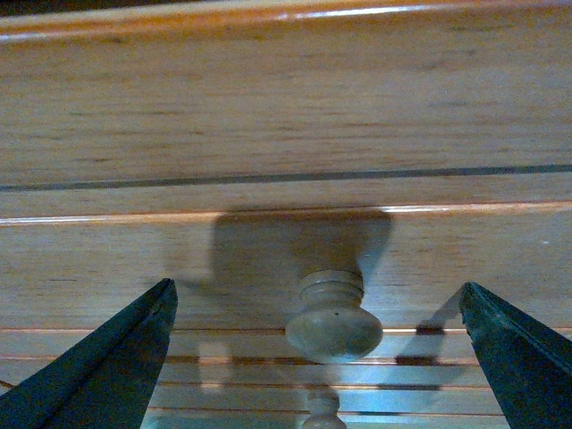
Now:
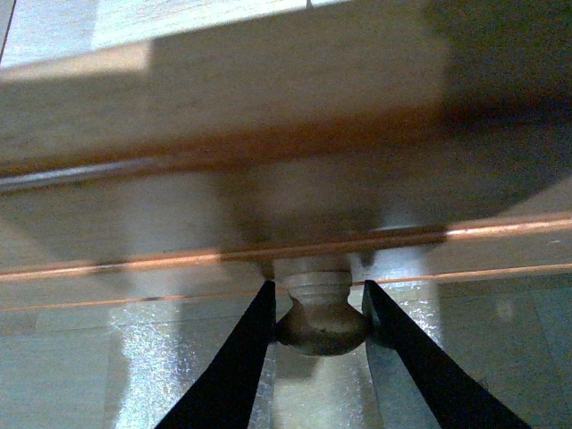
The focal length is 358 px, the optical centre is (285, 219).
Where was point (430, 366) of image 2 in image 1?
on the gripper
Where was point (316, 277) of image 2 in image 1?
moved
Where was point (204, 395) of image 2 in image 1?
on the gripper
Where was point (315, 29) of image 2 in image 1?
out of view
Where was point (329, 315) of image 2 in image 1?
moved
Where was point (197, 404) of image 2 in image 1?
on the gripper
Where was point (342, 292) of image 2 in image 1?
on the gripper
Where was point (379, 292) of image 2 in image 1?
on the gripper
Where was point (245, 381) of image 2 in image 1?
on the gripper
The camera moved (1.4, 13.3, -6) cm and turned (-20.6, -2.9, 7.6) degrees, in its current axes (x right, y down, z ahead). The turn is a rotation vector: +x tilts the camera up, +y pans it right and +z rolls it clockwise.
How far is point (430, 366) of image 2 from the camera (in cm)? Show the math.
Match in image 1: it moves with the camera, so can't triangulate
Estimated depth ~ 6.8 cm
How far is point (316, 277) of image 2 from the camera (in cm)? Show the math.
Match in image 1: it moved, so can't triangulate
Estimated depth ~ 8.7 cm
